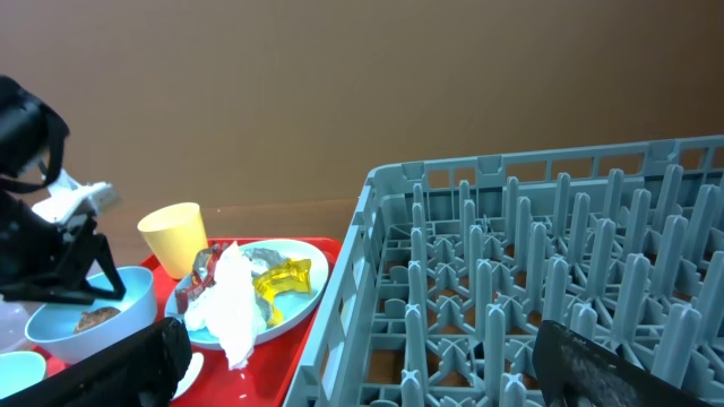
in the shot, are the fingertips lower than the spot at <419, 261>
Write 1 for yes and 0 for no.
1

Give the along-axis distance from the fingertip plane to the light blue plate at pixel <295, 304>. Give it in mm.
232 mm

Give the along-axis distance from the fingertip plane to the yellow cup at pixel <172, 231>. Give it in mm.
314 mm

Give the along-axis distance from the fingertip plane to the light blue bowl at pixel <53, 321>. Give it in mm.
221 mm

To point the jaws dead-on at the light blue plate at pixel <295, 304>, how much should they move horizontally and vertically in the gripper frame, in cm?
left by 6.7 cm and down by 18.5 cm

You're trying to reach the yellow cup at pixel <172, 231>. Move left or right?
left

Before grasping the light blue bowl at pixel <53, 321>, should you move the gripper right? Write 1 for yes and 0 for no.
0

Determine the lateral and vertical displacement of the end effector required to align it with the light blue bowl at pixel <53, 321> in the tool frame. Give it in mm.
left by 323 mm and down by 202 mm

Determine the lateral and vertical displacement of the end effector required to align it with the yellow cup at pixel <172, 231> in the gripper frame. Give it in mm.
left by 227 mm and down by 144 mm

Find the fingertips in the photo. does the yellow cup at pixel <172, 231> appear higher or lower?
higher

